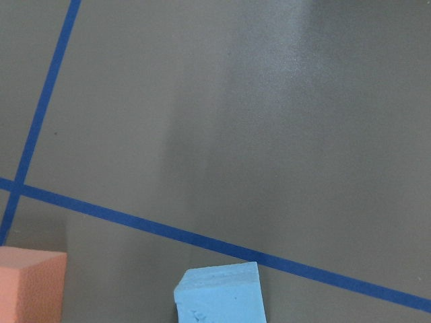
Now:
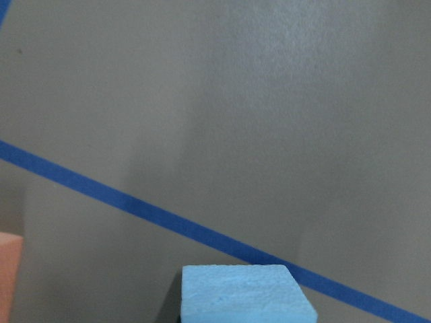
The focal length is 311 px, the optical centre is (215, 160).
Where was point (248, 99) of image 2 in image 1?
[203, 134]
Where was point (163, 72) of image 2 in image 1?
[143, 125]
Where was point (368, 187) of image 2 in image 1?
[301, 184]
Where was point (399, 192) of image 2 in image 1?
[325, 185]
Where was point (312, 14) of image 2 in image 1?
[240, 68]
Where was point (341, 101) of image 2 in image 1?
[271, 125]
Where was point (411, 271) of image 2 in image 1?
[346, 244]
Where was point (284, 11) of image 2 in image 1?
[220, 69]
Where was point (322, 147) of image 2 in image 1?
[261, 160]
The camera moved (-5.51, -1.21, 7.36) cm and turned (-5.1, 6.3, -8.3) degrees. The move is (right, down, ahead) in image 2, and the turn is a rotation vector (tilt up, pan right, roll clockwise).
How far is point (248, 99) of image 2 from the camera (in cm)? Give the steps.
Match in image 1: (203, 134)
Lens distortion: small
Without the rotation = (203, 134) rotated by (5.1, -6.3, 8.3) degrees = (174, 102)
Disparity in x = 174 - 248 = -74 px
Pixels from centre = 174 - 215 = -41 px
Depth = (focal length * move right - pixels from centre * move ahead) / disparity = (311 * (-5.51) - (-41) * 7.36) / (-74) = (-1713.61 - (-301.76)) / (-74) = -1411.85 / (-74) = 19.1 cm
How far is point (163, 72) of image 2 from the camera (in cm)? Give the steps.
Match in image 1: (143, 125)
Lens distortion: small
Without the rotation = (143, 125) rotated by (5.1, -6.3, 8.3) degrees = (113, 82)
Disparity in x = 113 - 163 = -50 px
Pixels from centre = 113 - 215 = -102 px
Depth = (focal length * move right - pixels from centre * move ahead) / disparity = (311 * (-5.51) - (-102) * 7.36) / (-50) = (-1713.61 - (-750.72)) / (-50) = -962.89 / (-50) = 19.3 cm
